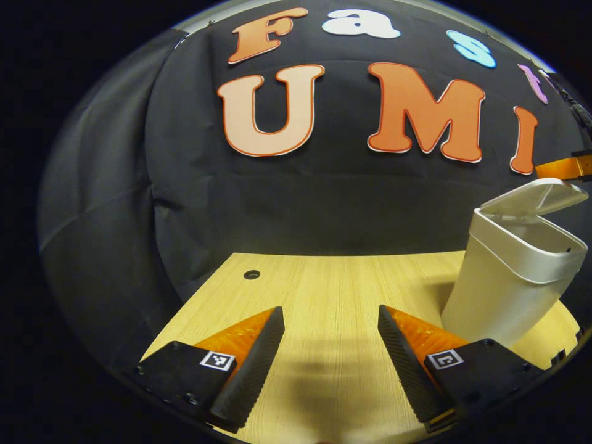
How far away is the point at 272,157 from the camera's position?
0.51m

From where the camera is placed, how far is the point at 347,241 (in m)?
0.61

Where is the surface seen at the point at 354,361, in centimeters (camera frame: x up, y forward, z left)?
(-30.3, 27.7, -9.8)

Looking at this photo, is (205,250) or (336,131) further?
(205,250)

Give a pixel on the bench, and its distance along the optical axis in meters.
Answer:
[330, 290], 0.507 meters

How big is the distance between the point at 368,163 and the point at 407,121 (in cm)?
18.4

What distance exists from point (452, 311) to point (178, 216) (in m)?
0.80

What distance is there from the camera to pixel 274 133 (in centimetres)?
47.9

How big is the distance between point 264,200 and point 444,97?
25.79 inches

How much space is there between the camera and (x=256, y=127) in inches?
18.73

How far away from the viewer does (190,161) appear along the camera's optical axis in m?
0.52

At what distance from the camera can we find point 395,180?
0.50 metres

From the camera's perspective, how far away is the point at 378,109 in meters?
0.41

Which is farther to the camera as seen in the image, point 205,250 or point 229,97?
point 205,250

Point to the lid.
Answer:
[536, 196]

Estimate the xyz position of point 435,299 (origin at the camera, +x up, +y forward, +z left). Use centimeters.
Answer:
(-24.3, 39.9, -37.0)

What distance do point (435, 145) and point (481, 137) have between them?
187 mm

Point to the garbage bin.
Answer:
(511, 278)

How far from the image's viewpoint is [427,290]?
44.1 centimetres
